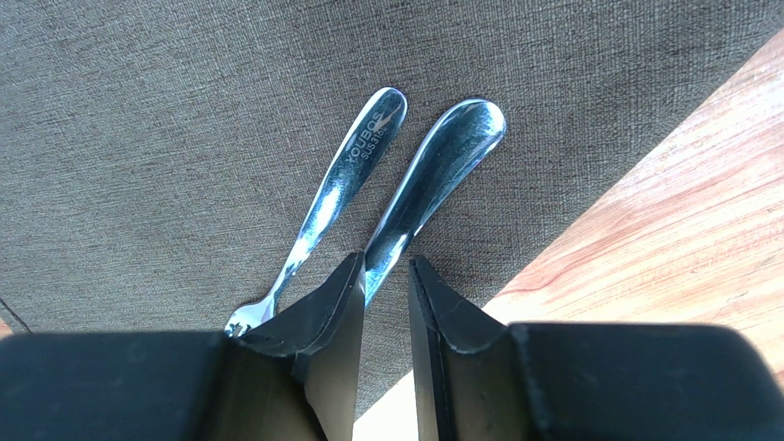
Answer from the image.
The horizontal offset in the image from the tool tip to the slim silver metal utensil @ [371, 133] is 0.5 cm left.
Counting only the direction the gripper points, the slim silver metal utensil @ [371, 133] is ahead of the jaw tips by 2.3 cm.
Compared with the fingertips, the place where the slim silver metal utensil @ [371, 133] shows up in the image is higher.
